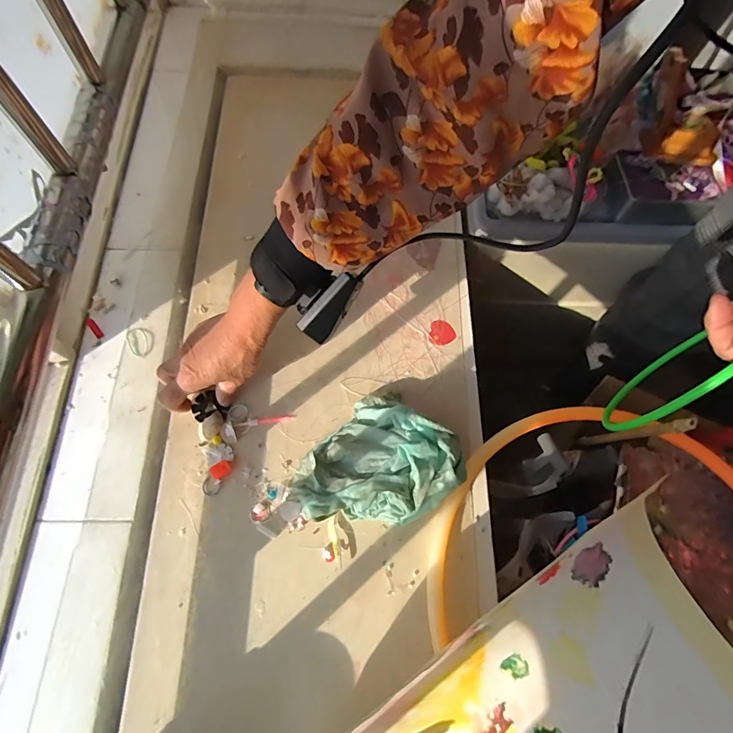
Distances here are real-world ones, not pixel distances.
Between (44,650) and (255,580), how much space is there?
0.664ft

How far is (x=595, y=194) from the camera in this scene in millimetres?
539

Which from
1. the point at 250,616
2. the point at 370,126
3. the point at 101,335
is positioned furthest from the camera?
the point at 101,335

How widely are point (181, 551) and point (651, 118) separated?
0.794 m

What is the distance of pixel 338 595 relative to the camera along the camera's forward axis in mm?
416

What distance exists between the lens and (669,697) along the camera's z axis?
33.5 cm

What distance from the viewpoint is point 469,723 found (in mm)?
360

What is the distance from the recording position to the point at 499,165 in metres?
0.273

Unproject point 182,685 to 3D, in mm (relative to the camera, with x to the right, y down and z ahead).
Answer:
(-169, 292, 384)

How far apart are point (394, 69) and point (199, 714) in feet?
1.751

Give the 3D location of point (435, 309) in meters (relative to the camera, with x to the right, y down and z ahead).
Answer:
(0.087, -0.071, 0.529)

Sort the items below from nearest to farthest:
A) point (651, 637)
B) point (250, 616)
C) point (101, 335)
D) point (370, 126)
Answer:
point (370, 126), point (651, 637), point (250, 616), point (101, 335)

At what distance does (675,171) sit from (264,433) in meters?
0.610

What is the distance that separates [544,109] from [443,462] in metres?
0.298

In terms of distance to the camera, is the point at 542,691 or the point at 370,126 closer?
the point at 370,126

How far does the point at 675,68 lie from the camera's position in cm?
47.1

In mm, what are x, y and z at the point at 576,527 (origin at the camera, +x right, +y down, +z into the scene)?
(247, 189, 492)

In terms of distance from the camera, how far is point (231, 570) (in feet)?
1.382

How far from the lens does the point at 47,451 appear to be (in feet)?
1.484

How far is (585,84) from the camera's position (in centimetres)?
22.2

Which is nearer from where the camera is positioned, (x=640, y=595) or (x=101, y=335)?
(x=640, y=595)

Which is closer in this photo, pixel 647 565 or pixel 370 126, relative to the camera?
pixel 370 126

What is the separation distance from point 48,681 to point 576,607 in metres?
0.484
